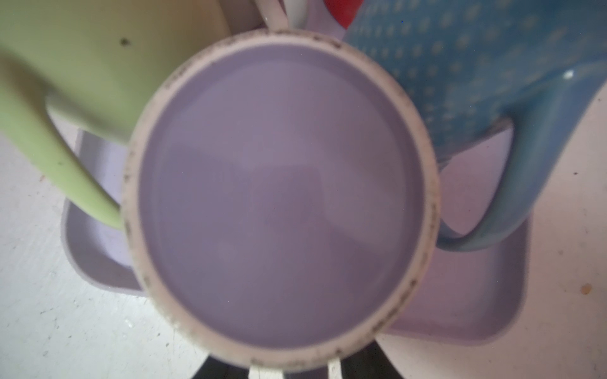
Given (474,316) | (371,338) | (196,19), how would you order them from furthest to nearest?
(474,316) > (196,19) > (371,338)

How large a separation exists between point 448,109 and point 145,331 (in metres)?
0.186

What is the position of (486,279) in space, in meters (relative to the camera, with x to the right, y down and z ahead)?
(0.123, 0.054, 0.133)

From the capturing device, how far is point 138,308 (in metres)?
0.132

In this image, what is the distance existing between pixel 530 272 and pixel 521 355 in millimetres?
49

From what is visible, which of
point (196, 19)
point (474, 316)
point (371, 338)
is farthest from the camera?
point (474, 316)

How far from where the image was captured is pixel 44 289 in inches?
5.19

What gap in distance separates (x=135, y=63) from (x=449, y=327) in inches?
7.59

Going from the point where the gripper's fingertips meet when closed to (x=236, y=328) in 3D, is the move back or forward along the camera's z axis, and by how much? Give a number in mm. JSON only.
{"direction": "back", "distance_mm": 48}

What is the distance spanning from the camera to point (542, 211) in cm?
13.9

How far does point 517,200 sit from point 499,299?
113 mm

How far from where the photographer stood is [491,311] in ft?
0.429

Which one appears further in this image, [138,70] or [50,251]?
[50,251]

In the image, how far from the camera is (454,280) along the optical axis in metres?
0.133

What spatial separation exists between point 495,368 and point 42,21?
0.799 ft

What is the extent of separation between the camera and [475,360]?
0.133 m

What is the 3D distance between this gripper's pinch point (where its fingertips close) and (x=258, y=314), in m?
0.052

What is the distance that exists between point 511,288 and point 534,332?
0.035 meters

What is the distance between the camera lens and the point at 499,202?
0.213 feet

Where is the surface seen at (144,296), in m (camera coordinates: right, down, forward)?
(-0.084, 0.058, 0.121)

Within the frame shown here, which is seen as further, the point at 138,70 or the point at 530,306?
the point at 530,306

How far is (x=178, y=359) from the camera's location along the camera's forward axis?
131 mm

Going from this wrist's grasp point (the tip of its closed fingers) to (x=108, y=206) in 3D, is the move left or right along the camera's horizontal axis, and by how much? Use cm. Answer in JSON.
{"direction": "left", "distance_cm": 6.6}

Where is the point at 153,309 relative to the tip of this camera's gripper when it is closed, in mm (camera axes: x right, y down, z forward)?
(-85, 20, 38)

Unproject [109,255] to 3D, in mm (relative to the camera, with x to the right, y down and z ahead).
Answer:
(-112, 38, 131)

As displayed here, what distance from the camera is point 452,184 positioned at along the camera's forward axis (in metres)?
0.136

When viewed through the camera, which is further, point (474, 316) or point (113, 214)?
point (474, 316)
